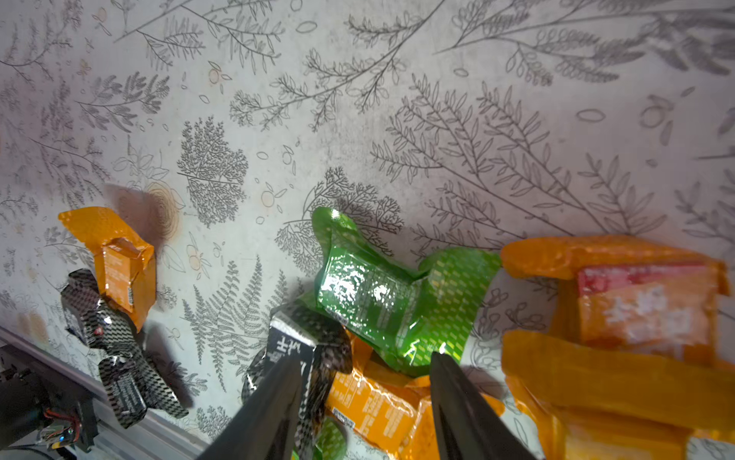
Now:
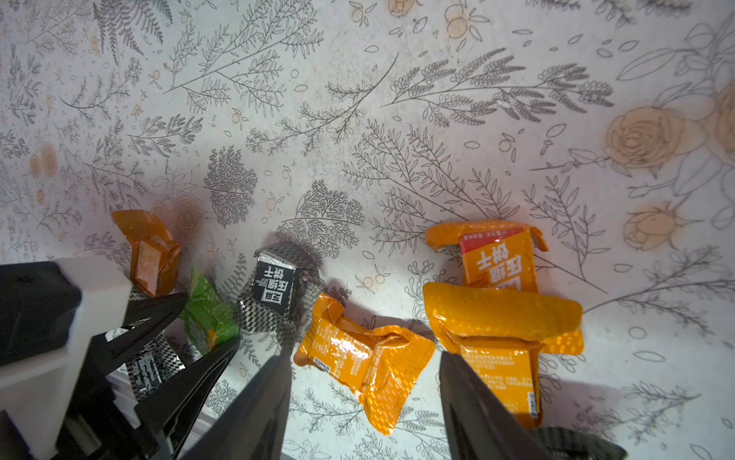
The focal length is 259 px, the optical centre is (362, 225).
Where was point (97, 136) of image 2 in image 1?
[40, 104]
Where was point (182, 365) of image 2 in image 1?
[168, 389]
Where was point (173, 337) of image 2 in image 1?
[156, 352]
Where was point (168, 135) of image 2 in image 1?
[126, 102]
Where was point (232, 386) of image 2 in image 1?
[227, 413]
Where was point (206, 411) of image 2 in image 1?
[202, 434]
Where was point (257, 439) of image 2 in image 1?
on the gripper
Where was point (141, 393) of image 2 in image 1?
[124, 415]
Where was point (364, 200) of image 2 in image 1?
[403, 198]
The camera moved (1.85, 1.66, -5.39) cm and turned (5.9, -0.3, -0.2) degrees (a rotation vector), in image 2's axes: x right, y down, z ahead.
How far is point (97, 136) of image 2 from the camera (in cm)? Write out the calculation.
Same point in image 1: (40, 104)
Lens distortion: small, but non-square pixels can throw off triangulation
Estimated depth ≈ 28.7 cm
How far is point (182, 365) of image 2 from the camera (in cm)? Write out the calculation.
Same point in image 1: (168, 389)
Lens distortion: small, but non-square pixels can throw off triangulation
Estimated depth ≈ 25.1 cm
